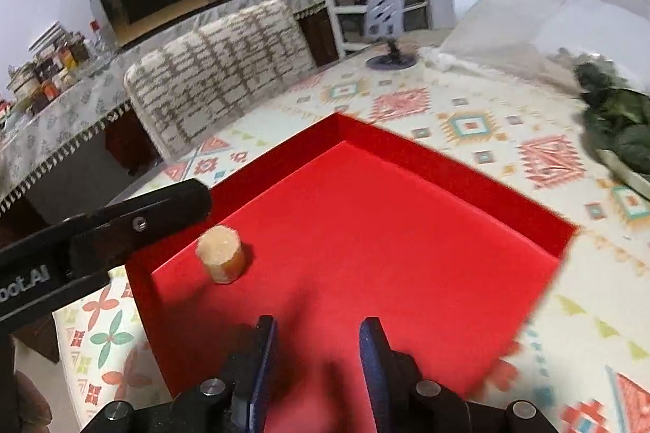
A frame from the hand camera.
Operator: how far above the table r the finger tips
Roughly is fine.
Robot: approx. 6 cm
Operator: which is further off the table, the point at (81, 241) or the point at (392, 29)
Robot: the point at (81, 241)
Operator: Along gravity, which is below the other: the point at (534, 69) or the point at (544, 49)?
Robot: the point at (534, 69)
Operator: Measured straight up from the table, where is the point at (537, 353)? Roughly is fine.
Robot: approx. 0 cm
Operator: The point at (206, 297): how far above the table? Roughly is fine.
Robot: approx. 0 cm
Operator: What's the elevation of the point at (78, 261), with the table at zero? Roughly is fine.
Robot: approx. 14 cm
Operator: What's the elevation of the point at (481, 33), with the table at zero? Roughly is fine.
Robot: approx. 5 cm
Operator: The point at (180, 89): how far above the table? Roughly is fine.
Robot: approx. 3 cm
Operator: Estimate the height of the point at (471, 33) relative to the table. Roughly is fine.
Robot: approx. 5 cm
